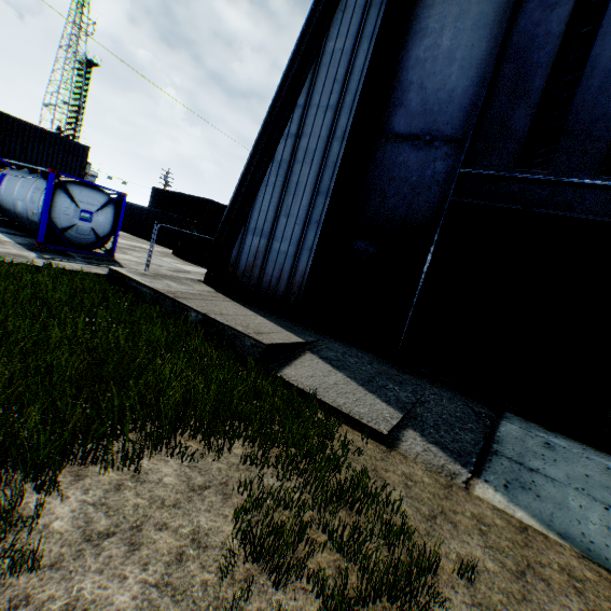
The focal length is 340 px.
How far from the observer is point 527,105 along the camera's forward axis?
25.3 feet

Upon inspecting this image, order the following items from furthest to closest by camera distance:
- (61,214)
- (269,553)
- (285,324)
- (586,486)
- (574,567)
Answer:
(61,214) → (285,324) → (586,486) → (574,567) → (269,553)

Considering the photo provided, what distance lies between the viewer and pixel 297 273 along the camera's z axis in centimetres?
1121

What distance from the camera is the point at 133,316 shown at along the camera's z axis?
27.5 feet

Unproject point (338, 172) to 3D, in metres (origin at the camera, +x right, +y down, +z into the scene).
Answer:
(1.01, -3.95, 10.34)

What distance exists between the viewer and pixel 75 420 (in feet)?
11.5

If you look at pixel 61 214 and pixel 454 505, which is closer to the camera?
pixel 454 505

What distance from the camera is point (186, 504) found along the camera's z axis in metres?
3.39

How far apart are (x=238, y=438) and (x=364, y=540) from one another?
2021 millimetres

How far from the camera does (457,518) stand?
14.2 feet

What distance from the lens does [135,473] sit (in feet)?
11.9

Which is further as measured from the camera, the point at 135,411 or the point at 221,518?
the point at 135,411

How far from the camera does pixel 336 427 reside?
595 cm

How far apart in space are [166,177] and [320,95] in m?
49.2

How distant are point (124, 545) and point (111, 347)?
3.62 m

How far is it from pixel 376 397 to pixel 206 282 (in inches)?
338

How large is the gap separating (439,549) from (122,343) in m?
5.35

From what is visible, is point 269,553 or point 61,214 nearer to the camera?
point 269,553

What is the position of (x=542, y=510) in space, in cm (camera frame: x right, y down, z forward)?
(345, 298, 487)

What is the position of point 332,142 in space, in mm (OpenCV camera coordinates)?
(847, -5023, 10736)

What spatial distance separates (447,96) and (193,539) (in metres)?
11.1

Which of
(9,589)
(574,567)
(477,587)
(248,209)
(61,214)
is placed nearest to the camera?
(9,589)

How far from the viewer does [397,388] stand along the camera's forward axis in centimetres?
732
